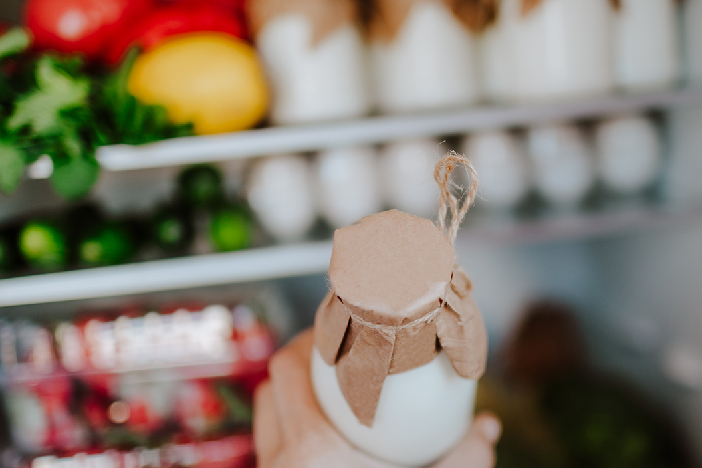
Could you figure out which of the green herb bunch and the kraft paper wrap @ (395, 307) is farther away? The green herb bunch.
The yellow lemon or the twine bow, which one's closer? The twine bow.
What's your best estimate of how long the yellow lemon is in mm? 89 mm.
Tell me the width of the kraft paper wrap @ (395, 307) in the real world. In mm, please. 74 mm.
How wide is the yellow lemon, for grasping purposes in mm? 63 mm.
